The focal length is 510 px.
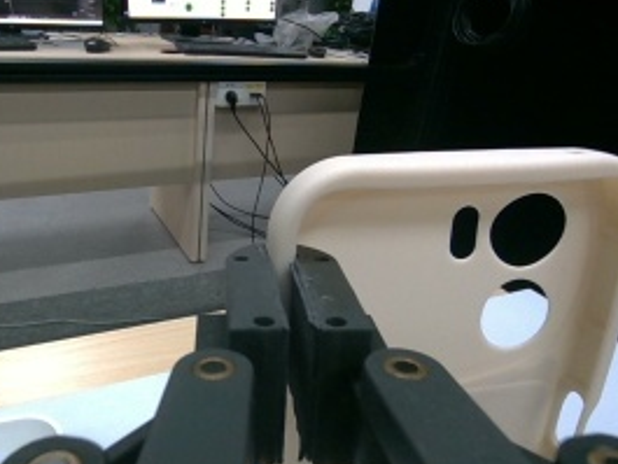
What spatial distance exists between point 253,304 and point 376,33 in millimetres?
1353

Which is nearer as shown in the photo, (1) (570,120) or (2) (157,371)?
(2) (157,371)

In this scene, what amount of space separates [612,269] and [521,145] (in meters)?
1.205

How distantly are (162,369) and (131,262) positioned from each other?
147.9cm

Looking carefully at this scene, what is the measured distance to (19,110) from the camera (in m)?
1.361

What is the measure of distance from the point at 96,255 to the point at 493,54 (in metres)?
1.451

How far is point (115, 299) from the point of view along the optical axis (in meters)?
1.603

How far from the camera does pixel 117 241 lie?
196.9 cm

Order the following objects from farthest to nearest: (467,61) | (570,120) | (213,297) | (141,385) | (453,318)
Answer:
(213,297), (467,61), (570,120), (141,385), (453,318)

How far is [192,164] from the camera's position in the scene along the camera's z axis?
171.7 cm

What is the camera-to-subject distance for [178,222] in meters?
1.965

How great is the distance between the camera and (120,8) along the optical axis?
1692 mm

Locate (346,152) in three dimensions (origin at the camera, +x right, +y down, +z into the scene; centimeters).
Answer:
(13.6, -30.5, 201.8)

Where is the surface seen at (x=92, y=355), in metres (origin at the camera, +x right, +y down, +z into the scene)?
(-0.210, 0.120, 0.461)

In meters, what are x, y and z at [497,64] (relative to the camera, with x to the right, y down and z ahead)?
(0.444, -0.401, 1.303)

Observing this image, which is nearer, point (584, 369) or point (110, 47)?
point (584, 369)

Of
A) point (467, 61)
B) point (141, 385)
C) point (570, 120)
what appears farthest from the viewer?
point (467, 61)

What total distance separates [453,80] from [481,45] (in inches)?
5.37

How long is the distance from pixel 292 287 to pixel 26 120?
1558 mm

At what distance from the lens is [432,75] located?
1.371 meters

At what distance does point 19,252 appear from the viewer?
1.769 metres

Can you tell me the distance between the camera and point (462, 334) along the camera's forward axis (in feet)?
0.603

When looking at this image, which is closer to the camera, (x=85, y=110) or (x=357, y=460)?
(x=357, y=460)
